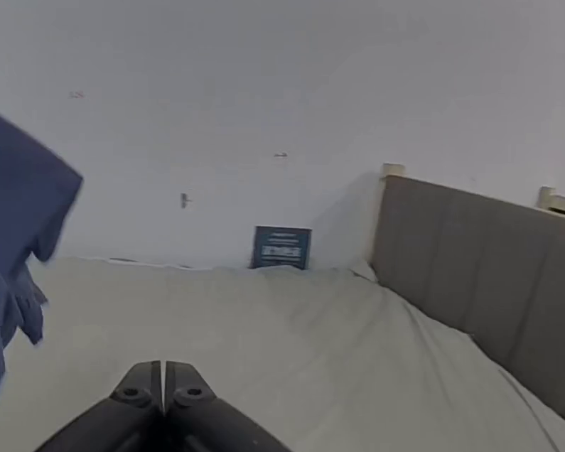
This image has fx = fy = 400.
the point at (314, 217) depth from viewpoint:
126 centimeters
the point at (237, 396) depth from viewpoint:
55 centimeters
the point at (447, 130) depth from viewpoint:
133 centimeters
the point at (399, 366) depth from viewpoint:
67 centimeters
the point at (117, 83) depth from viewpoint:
102 centimeters
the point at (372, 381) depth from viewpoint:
63 centimeters
